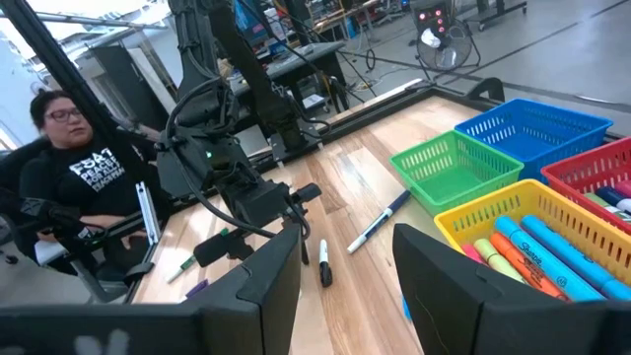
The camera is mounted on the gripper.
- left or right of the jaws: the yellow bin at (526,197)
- right
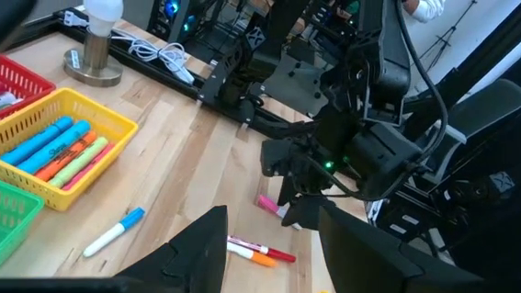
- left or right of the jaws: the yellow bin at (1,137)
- left
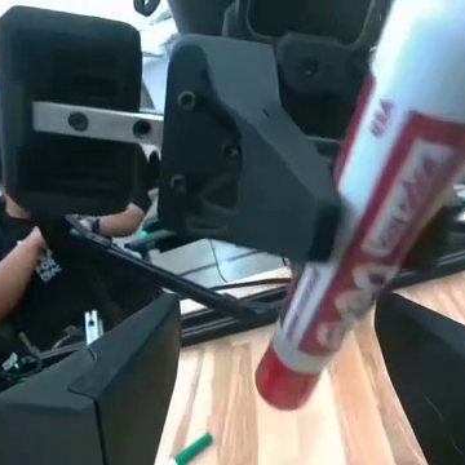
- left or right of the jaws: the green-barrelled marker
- left
